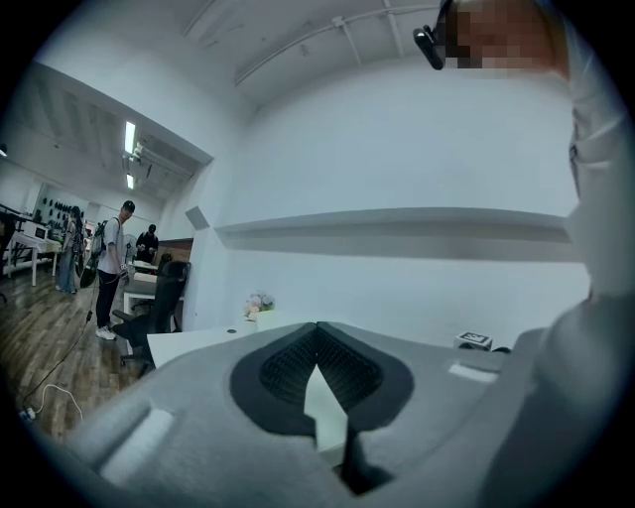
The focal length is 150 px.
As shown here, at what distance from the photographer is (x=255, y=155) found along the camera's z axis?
1.07 m

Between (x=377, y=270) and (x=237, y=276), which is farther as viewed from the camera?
(x=237, y=276)

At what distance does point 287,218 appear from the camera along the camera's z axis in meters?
0.74

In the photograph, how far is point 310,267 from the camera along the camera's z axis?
0.79 metres

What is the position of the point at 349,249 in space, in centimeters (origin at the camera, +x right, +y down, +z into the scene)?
(15.6, -1.4, 69.9)

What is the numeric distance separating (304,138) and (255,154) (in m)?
0.52

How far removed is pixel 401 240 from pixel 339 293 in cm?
36.2

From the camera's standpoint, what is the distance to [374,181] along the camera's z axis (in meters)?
0.54

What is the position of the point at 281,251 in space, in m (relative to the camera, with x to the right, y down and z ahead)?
(-0.219, -0.005, 0.907)

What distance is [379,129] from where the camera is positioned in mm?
578

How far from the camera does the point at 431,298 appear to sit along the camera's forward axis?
0.49m

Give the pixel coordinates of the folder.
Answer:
(324, 406)

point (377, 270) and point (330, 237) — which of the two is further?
point (330, 237)

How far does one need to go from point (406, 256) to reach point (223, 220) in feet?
4.07

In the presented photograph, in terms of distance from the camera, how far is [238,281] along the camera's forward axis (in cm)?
107.0

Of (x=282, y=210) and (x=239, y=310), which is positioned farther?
(x=239, y=310)

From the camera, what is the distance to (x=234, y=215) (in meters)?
0.98

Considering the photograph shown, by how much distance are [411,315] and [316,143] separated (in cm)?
98.9
